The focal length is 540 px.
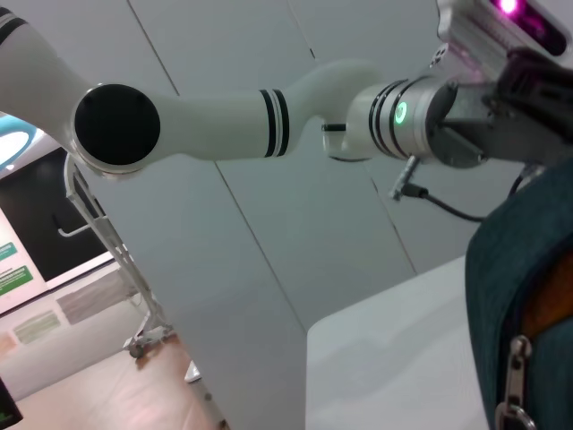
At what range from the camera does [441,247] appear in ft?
4.330

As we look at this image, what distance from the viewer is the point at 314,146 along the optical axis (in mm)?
1315

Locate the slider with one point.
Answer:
(512,377)

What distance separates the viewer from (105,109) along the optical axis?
395mm

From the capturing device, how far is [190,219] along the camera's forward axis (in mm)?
1398

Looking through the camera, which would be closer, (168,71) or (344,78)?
(344,78)

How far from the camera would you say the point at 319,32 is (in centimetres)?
127.5

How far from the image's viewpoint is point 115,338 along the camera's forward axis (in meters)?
3.277

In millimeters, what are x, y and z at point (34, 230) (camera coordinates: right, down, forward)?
(-1532, 84, 3250)

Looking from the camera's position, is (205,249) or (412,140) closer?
(412,140)

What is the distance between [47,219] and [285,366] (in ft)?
7.570

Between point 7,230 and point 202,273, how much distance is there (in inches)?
94.10

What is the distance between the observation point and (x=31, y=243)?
128.86 inches

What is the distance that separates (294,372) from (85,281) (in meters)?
2.198

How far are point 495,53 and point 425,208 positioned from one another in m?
0.969

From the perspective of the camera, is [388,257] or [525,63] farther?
[388,257]

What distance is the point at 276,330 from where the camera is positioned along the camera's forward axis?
56.26 inches

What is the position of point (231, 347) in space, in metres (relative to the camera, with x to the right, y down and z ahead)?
(-0.164, 0.350, 1.456)
